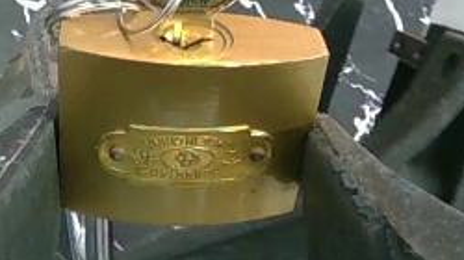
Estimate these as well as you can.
From the viewpoint of this photo, the brass padlock is 12.7 cm away.
The physical width of the brass padlock comes out to 4.6 cm.
